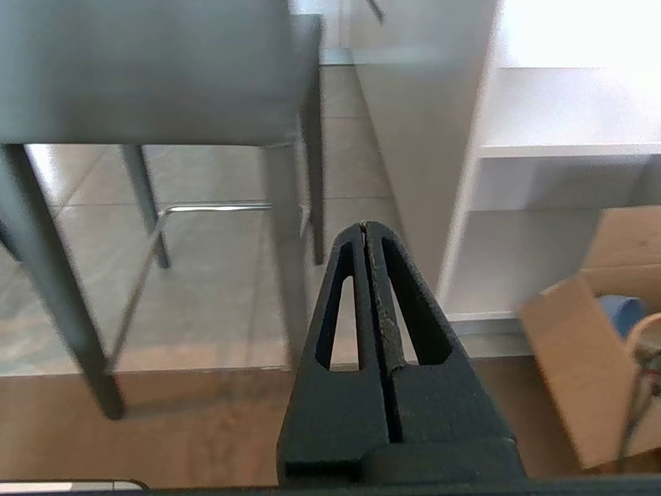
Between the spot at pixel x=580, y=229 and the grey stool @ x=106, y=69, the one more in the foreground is the grey stool @ x=106, y=69.
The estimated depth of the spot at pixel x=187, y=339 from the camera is 37.3 inches.
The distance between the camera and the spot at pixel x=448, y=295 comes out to 34.0 inches.
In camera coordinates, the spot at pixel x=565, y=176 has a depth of 41.3 inches.
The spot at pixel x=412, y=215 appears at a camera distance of 38.8 inches.
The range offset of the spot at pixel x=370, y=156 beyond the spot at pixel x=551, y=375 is 34.5 inches.
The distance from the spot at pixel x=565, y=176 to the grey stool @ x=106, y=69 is 39.3 inches.
